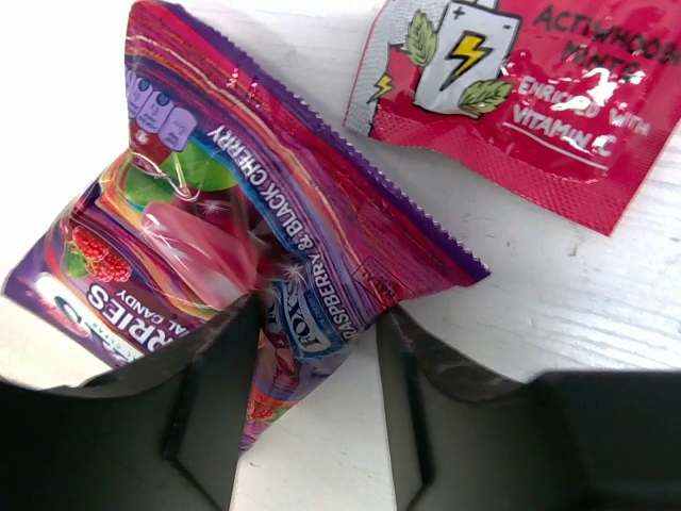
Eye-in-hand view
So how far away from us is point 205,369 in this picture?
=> 3.5 inches from the camera.
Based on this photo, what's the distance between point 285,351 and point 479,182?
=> ~3.3 inches
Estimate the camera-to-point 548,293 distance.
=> Point 548,293 sits about 5.0 inches away.
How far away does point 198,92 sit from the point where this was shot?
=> That's 5.2 inches.
